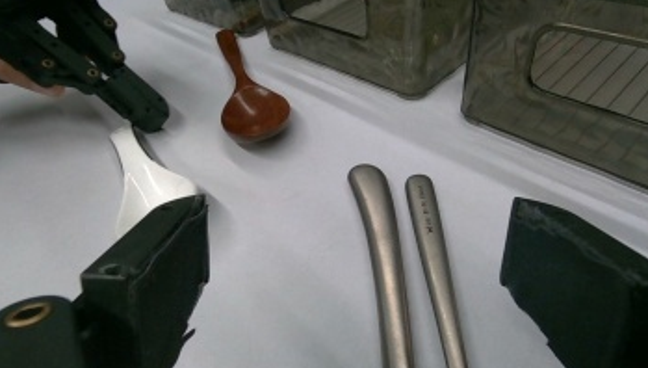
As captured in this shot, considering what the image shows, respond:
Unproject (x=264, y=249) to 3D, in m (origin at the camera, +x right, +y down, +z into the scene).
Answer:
(-0.027, 0.030, 0.184)

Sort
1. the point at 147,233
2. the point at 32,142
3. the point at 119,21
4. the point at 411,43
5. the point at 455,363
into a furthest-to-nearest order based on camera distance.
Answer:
the point at 119,21, the point at 32,142, the point at 411,43, the point at 455,363, the point at 147,233

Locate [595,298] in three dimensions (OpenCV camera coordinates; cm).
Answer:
(4.7, 2.0, 7.1)

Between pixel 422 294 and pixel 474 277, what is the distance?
0.071 feet

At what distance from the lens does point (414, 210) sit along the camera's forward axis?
18.3cm

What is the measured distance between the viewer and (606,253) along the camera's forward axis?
0.232 feet

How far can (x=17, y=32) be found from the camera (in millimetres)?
216

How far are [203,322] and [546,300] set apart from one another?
0.418 feet

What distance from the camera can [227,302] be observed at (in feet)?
0.550

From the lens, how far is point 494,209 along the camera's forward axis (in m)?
0.180

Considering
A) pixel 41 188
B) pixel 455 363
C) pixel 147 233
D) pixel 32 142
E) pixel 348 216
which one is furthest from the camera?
pixel 32 142

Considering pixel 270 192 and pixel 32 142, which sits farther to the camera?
pixel 32 142

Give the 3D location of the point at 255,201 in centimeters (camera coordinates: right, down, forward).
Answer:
(-3.5, 0.9, 20.7)

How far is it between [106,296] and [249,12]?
32.5cm

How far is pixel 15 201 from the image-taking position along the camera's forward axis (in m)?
0.240

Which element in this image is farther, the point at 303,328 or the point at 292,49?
the point at 292,49

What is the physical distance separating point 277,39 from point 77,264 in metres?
0.211

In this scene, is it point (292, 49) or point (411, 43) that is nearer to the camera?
point (411, 43)

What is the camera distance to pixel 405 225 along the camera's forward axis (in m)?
0.182

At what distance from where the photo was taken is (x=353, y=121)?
9.48 inches

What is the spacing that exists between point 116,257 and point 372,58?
21.3 cm

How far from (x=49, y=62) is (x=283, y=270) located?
0.593ft

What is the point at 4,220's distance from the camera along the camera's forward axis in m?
0.228
